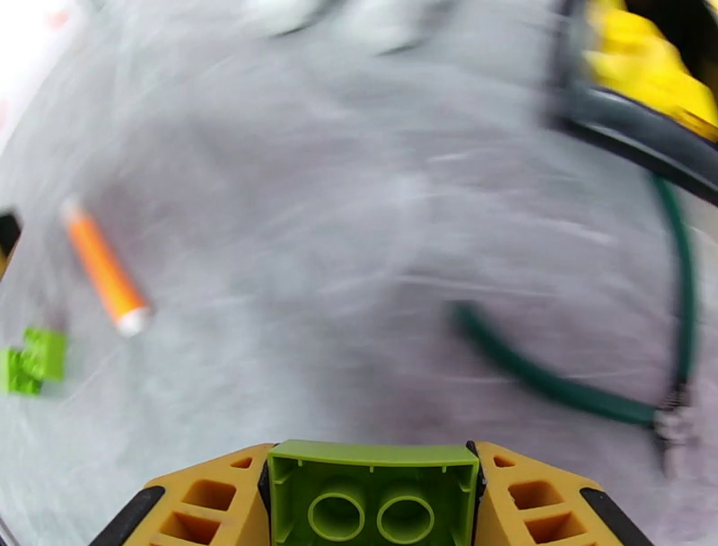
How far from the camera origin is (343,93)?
19.6 centimetres

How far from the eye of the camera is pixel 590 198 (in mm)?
159

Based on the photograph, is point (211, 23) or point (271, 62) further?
point (211, 23)

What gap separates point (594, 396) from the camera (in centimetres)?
12.6

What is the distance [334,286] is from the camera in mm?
164

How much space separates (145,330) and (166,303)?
20 millimetres

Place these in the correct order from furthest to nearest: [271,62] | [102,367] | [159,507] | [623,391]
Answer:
[271,62] → [102,367] → [623,391] → [159,507]

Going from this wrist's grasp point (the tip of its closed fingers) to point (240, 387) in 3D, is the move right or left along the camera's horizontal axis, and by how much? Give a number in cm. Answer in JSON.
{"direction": "left", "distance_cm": 5.9}

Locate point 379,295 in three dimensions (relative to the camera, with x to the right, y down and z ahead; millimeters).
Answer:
(5, 8, 160)

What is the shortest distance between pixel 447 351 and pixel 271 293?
0.265 feet

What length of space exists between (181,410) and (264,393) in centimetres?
4.7

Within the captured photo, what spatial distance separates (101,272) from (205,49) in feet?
0.61

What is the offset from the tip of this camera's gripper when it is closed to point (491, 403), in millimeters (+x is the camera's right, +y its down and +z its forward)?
(47, 3, 51)

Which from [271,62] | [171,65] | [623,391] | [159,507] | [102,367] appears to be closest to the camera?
[159,507]

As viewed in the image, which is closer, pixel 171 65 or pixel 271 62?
pixel 271 62

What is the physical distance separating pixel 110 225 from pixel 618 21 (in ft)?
1.11

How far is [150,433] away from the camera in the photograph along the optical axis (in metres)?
0.16

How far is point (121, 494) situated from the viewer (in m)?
0.15

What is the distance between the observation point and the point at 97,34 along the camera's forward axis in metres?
0.32

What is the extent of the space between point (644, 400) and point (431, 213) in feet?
0.44

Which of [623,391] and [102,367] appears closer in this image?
[623,391]

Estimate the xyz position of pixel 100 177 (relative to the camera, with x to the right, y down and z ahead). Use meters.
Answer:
(-0.194, -0.071, 0.213)

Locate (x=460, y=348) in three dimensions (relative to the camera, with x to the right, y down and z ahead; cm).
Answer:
(3.8, 3.0, 14.9)

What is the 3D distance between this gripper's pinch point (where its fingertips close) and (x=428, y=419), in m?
0.06

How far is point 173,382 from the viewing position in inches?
6.37

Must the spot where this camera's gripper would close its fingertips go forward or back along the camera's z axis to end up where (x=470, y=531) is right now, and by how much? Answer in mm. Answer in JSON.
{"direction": "back", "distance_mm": 35}

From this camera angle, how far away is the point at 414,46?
0.20 meters
